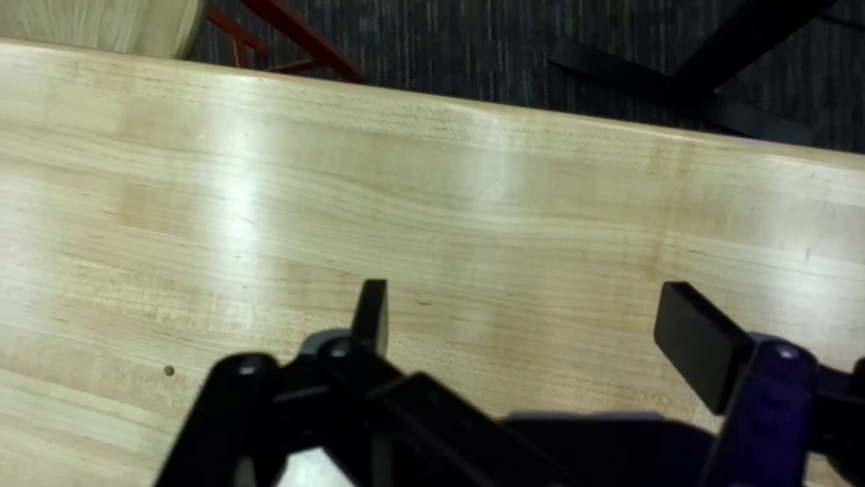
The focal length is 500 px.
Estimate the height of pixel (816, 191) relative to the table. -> Its height is 0.0 cm.
